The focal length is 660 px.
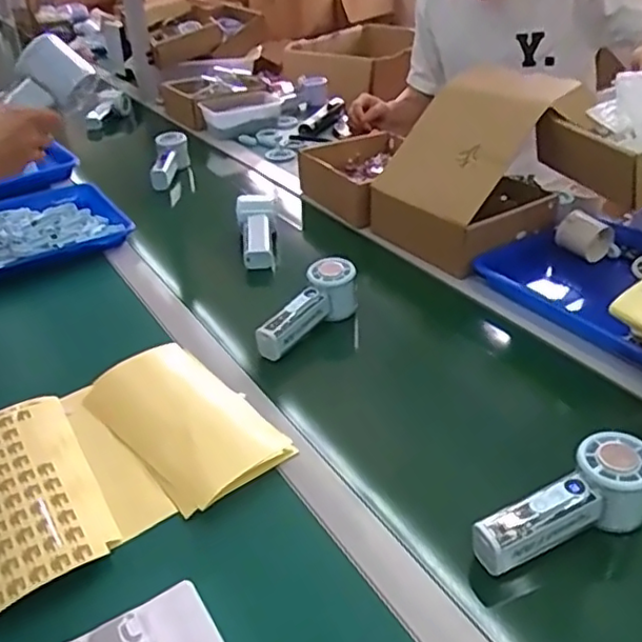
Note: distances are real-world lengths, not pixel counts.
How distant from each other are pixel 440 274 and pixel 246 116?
0.699 metres

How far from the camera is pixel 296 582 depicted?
55.0cm

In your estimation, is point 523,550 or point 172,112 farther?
point 172,112

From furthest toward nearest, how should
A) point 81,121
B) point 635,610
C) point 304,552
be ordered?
point 81,121, point 635,610, point 304,552

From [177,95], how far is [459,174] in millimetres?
836

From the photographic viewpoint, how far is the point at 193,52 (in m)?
1.645

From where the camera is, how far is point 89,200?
1050 millimetres

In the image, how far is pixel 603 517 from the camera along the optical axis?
0.522 m

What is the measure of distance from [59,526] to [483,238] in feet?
1.915

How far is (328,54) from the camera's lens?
2155 millimetres

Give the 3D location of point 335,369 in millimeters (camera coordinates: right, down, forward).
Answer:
(25, 86, 1163)

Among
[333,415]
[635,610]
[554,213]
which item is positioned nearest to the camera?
[635,610]

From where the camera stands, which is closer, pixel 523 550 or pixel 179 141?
pixel 523 550

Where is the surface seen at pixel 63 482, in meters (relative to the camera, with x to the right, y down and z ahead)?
(-0.227, 0.143, 0.579)

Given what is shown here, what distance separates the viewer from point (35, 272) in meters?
0.908

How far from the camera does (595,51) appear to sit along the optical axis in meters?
1.254

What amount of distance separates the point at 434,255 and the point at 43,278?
1.773 feet

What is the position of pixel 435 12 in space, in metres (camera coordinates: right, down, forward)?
(0.245, -0.665, 1.409)

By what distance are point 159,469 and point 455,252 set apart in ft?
1.529

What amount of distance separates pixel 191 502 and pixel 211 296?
3.430 ft

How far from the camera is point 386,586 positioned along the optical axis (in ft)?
1.839

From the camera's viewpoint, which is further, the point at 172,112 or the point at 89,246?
the point at 172,112

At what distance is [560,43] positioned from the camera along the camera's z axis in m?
1.257
